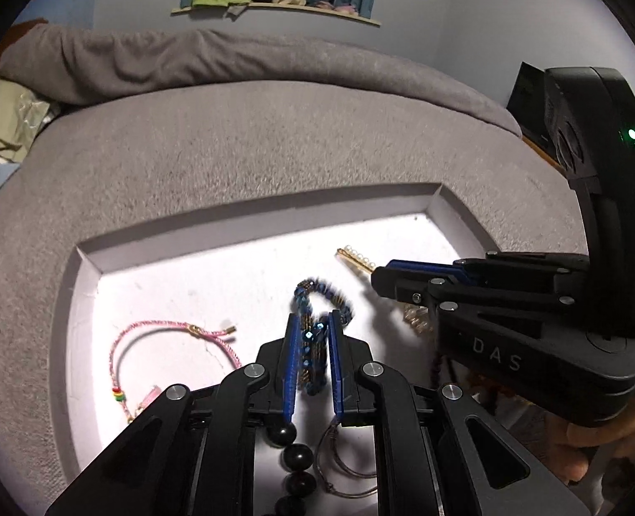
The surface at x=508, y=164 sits 0.407 metres from the camera.
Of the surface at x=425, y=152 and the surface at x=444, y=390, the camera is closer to the surface at x=444, y=390.
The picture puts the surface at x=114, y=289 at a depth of 0.132 metres.
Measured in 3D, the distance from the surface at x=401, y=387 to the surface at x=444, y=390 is 0.013 metres.
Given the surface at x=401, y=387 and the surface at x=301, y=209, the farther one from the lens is the surface at x=301, y=209.
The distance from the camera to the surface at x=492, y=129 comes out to 0.604 metres.
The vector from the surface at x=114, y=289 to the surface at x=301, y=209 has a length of 0.141 metres.
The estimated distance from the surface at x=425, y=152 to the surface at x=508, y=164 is 0.256 metres.
